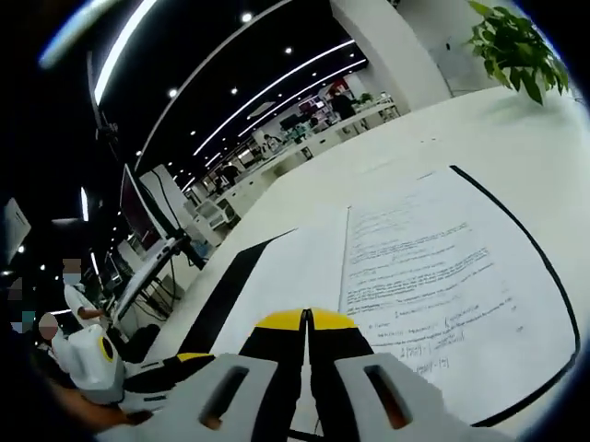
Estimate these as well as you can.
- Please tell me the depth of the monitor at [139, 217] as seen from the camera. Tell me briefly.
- Looks like 421 millimetres.
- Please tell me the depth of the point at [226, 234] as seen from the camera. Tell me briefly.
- Looks like 3247 millimetres.
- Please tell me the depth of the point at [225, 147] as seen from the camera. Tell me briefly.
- Looks like 5546 millimetres.
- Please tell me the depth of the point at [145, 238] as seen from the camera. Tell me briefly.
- Looks like 482 millimetres.
